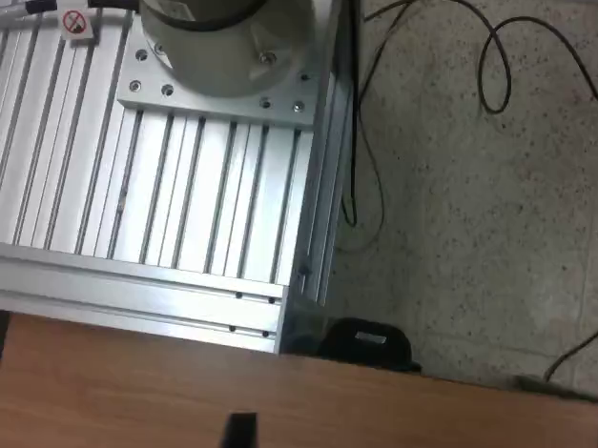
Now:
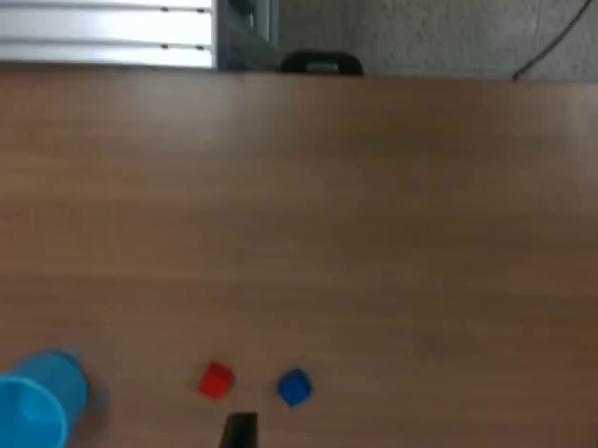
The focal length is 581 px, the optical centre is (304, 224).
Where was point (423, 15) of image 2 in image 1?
[467, 290]
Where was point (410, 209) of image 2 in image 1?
out of view
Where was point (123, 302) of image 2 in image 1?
out of view
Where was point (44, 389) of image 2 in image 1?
out of view
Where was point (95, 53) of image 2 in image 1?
[165, 327]
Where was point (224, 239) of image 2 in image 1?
out of view
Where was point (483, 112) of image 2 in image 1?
[542, 430]
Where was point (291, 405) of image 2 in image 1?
out of view
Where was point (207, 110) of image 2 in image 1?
[258, 386]
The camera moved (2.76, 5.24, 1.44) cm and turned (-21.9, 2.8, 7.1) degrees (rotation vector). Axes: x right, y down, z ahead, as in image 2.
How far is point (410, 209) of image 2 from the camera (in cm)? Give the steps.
Match in image 1: out of view, so can't triangulate
Estimated depth: about 57.1 cm
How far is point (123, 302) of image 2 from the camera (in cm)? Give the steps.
Match in image 1: out of view, so can't triangulate
Estimated depth: about 60.1 cm
